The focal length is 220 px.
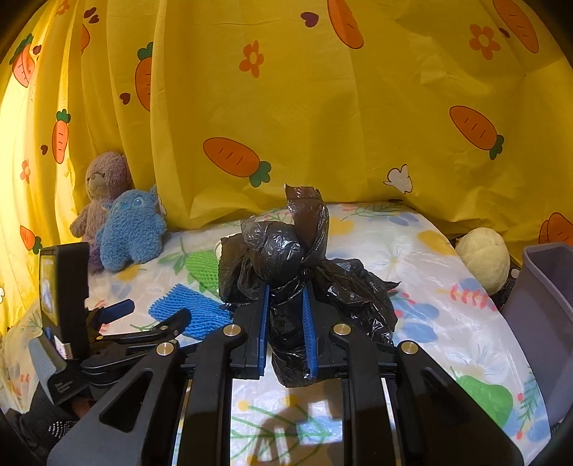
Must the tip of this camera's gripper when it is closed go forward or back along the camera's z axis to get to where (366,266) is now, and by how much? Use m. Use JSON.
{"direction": "forward", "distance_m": 0.168}

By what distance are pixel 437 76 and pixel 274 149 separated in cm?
39.6

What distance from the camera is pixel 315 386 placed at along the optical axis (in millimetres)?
168

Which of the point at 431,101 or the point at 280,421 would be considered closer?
the point at 280,421

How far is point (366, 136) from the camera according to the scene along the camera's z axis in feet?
1.034

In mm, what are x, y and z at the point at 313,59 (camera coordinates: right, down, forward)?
(45, -276, 267)

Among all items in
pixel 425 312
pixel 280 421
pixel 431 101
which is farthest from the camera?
pixel 431 101

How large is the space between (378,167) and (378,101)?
0.115 meters

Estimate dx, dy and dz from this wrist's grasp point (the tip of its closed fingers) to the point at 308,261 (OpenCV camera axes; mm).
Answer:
(13, -20, 1)

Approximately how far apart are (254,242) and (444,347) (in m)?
0.218

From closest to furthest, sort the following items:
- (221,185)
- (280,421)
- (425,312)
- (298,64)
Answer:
1. (280,421)
2. (425,312)
3. (298,64)
4. (221,185)

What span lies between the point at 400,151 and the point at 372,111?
0.092m

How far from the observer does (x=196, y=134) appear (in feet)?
1.376

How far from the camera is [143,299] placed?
1.024ft

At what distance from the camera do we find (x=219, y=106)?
15.94 inches

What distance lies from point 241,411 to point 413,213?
0.433 meters

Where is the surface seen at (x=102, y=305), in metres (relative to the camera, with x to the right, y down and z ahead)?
(-0.347, 0.135, 0.300)

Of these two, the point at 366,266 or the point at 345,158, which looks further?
the point at 345,158

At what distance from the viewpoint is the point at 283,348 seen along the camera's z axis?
0.133 metres

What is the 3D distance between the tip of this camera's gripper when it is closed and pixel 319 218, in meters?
0.050

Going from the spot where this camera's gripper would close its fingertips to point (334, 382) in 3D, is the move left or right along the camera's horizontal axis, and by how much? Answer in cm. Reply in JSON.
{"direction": "right", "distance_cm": 4.5}

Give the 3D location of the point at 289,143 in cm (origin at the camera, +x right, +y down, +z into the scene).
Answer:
(1.0, -17.4, 40.0)

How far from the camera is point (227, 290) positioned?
17.8cm

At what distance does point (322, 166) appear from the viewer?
1.299 feet

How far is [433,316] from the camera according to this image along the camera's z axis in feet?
0.659

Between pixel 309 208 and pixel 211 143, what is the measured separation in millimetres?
404

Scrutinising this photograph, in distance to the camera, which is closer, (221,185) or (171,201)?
(171,201)
